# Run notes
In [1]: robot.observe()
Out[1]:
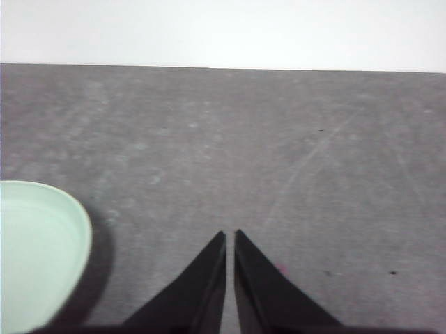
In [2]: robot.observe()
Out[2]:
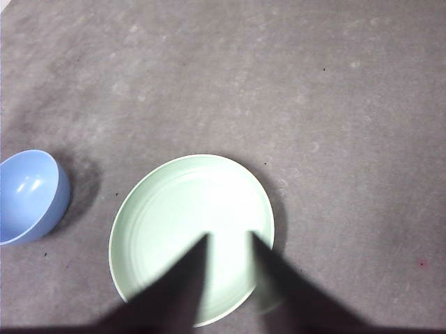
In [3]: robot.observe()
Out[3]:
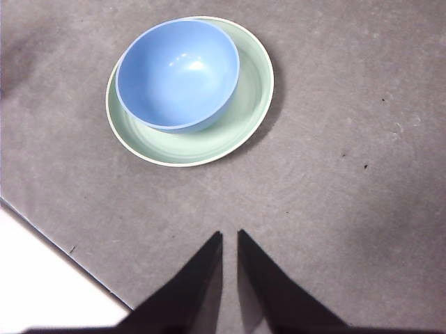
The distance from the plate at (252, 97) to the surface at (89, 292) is 0.28 metres.
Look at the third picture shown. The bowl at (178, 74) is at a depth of 0.39 metres.
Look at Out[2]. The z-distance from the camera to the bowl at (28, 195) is 0.47 metres.
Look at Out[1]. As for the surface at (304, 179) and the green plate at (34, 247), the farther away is the surface at (304, 179).
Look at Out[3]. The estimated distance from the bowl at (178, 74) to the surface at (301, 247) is 0.25 metres.
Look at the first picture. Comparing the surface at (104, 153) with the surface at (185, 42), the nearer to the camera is the surface at (104, 153).
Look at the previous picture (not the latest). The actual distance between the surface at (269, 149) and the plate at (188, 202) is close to 0.13 metres.
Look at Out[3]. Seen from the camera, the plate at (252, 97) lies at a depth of 0.37 metres.
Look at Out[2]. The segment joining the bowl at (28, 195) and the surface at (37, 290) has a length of 0.14 metres.
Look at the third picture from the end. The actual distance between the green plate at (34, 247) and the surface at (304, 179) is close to 0.27 metres.
